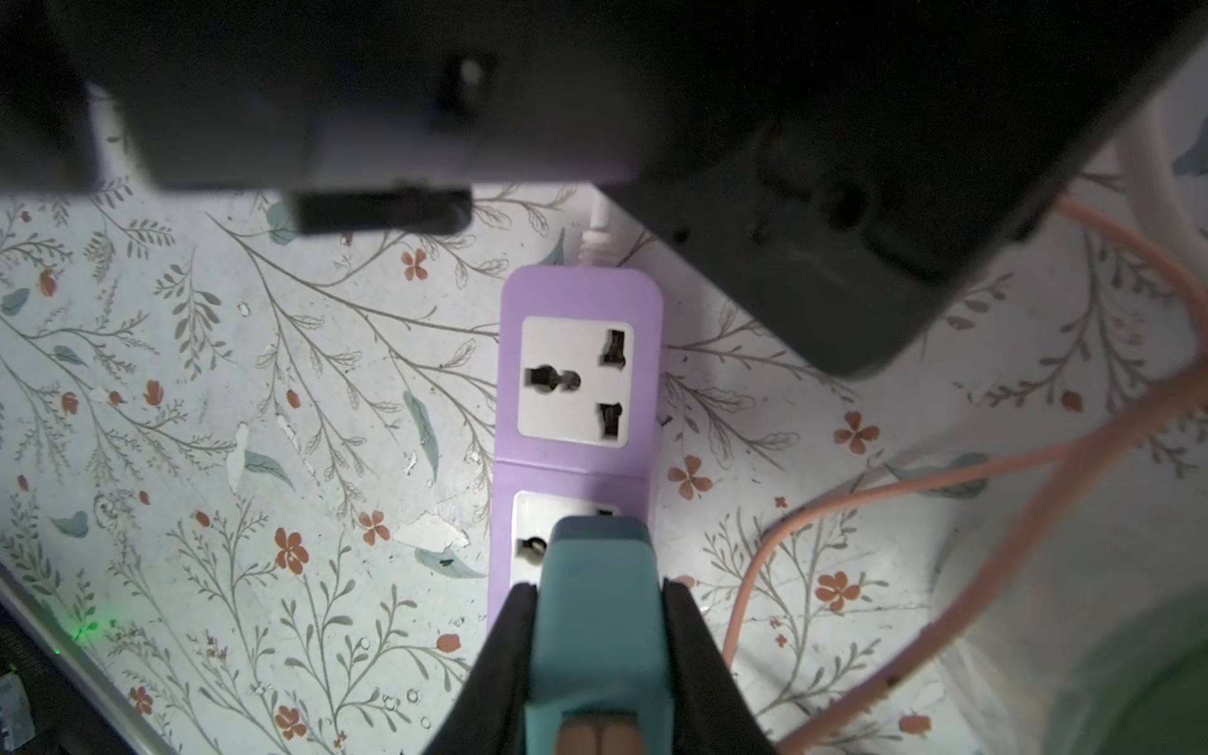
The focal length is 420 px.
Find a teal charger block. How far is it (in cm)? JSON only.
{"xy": [601, 659], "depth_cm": 7.0}
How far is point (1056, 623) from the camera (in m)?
0.128
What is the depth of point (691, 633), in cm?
7.7
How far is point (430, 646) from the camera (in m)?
0.177
